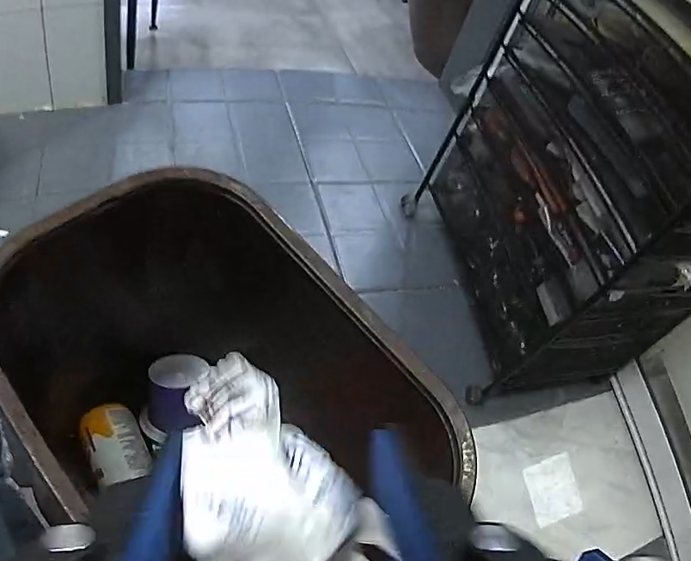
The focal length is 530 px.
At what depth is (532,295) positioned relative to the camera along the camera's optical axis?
82.7cm

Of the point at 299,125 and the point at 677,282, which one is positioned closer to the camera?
the point at 677,282

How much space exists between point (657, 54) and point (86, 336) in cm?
72.6

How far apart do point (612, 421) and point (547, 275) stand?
44.0 centimetres

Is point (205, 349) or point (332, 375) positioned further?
point (205, 349)

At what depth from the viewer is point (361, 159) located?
1.230 m

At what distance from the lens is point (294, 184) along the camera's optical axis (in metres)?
1.123

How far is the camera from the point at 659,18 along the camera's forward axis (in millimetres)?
534

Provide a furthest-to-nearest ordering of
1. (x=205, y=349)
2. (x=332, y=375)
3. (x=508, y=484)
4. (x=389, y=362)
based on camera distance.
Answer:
(x=508, y=484) → (x=205, y=349) → (x=332, y=375) → (x=389, y=362)

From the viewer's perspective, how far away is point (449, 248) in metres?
1.132

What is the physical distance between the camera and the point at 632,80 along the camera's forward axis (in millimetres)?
607

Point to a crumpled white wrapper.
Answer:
[258,495]

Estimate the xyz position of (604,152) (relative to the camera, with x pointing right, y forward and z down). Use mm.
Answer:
(375, 680, -185)

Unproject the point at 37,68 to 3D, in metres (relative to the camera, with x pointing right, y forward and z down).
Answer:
(-0.677, 0.976, -0.493)

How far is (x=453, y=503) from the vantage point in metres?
0.101

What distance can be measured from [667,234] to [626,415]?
59.1 cm

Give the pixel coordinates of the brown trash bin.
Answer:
[0, 349]

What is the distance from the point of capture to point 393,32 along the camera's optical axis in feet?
6.665

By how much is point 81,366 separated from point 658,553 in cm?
109.0
